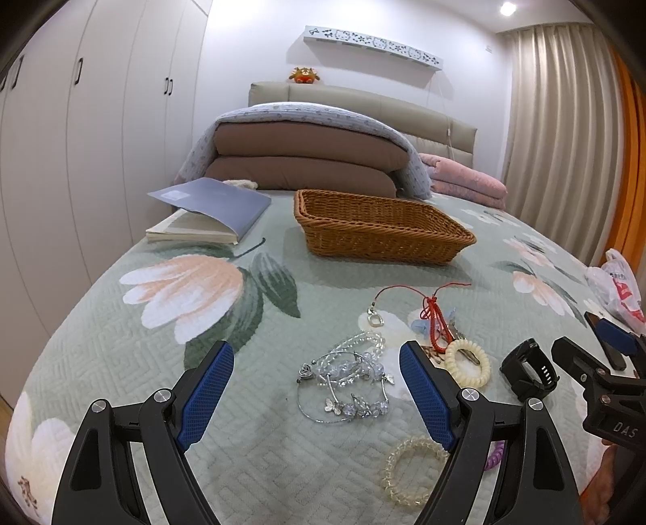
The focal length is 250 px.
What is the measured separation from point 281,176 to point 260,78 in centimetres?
154.1

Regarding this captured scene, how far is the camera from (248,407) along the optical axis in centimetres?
15.1

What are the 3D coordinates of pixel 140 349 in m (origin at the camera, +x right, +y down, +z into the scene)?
(-0.155, 0.064, 0.172)

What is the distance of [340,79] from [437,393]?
2.19 metres

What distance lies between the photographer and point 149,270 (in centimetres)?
27.8

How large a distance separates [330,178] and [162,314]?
2.107 feet

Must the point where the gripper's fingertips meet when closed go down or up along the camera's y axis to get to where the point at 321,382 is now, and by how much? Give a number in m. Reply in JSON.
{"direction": "down", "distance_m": 0.046}

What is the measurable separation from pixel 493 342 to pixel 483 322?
37 mm

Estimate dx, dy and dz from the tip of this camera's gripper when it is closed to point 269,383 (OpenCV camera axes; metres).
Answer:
(-0.036, 0.045, 0.041)

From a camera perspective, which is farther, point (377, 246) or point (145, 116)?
point (145, 116)

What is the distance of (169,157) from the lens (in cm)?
139.1

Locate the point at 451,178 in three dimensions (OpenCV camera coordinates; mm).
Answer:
(801, -586, 1254)

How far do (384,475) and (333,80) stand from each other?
2211mm

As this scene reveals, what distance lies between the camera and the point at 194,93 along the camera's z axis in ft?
4.76

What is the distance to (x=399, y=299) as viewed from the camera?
0.934 ft

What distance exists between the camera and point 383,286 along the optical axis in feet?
1.01

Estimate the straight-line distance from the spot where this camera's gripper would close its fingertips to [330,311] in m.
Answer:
0.12

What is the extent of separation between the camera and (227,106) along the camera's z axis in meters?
1.58

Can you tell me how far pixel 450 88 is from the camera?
60.44 inches

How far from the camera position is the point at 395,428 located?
0.14 meters

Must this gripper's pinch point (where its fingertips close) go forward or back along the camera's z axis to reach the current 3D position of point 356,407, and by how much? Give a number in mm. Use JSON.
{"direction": "forward", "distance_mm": 27}

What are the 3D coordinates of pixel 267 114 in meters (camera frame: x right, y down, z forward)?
(-0.150, -0.477, 0.616)

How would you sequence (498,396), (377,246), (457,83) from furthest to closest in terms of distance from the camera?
(457,83) > (377,246) > (498,396)

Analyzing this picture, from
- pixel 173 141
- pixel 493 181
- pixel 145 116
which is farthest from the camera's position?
pixel 173 141

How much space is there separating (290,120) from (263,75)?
1447 millimetres

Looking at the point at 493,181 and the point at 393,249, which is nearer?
the point at 393,249

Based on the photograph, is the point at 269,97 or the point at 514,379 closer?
the point at 514,379
